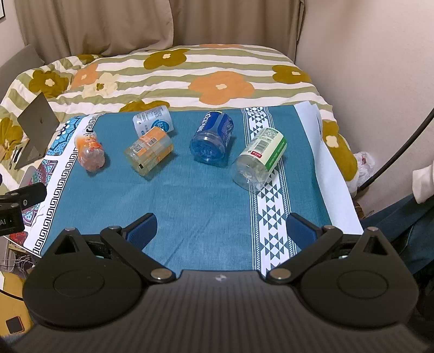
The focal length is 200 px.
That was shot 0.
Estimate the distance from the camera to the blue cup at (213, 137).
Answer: It's roughly 13.5 inches from the lens.
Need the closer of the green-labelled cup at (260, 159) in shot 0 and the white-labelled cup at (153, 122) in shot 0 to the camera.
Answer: Should be the green-labelled cup.
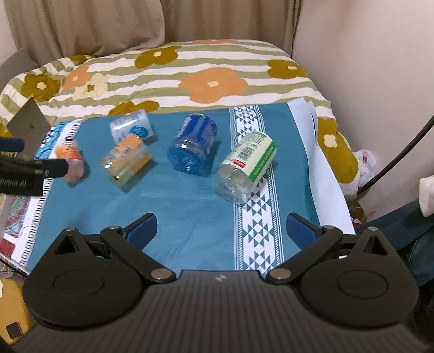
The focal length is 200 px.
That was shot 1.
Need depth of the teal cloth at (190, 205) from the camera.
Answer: 12.4 inches or so.
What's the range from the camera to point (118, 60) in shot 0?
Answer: It's roughly 41.4 inches from the lens.
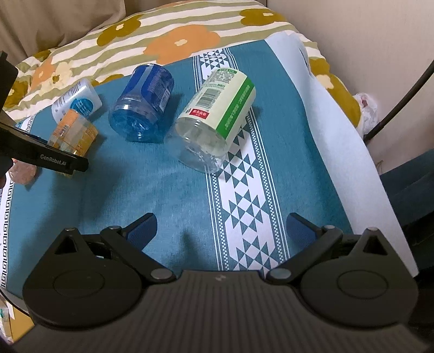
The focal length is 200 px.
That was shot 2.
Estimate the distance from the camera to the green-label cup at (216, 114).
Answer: The camera is 7.2 inches from the green-label cup at (216, 114).
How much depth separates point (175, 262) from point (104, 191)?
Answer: Something like 1.5 inches.
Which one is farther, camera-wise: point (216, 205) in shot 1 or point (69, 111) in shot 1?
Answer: Farther: point (69, 111) in shot 1
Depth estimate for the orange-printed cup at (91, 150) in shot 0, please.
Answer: It's about 13.2 inches away.
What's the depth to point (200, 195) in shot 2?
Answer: It's about 8.4 inches away.
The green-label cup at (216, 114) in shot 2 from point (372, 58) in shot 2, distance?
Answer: Looks like 26.3 inches.
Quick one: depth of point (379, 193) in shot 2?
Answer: 5.5 inches.
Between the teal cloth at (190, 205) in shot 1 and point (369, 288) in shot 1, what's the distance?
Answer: roughly 11.4 inches
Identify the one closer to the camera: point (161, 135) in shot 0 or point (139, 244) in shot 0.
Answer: Point (139, 244) in shot 0 is closest.
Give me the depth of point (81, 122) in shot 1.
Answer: Somewhere near 17.3 inches.
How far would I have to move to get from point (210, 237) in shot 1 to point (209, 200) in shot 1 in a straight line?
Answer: roughly 2.3 inches
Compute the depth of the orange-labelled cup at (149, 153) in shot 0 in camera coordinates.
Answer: The camera is 13.3 inches from the orange-labelled cup at (149, 153) in shot 0.
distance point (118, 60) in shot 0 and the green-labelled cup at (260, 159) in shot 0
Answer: 48.8 inches or so.
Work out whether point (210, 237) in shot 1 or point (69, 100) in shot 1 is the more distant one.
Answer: I think point (69, 100) in shot 1.
